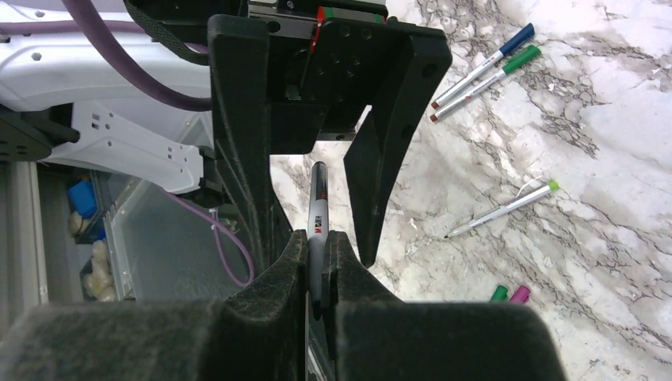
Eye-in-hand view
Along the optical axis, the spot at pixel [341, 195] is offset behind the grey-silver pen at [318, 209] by 37 cm.
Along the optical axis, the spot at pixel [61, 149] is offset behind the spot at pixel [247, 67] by 21 cm.
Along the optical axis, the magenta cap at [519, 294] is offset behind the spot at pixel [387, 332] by 33 cm.
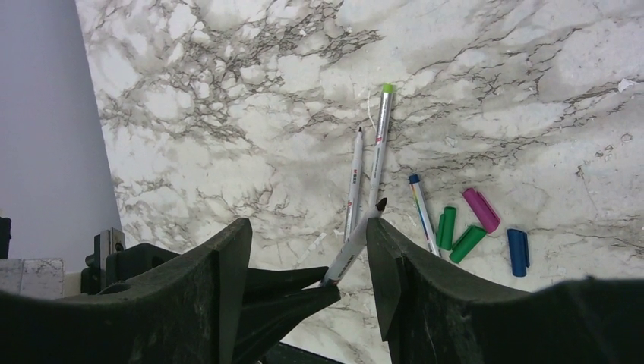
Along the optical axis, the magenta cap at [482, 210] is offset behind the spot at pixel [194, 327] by 20 cm.
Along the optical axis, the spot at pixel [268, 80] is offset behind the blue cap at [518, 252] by 11 cm.
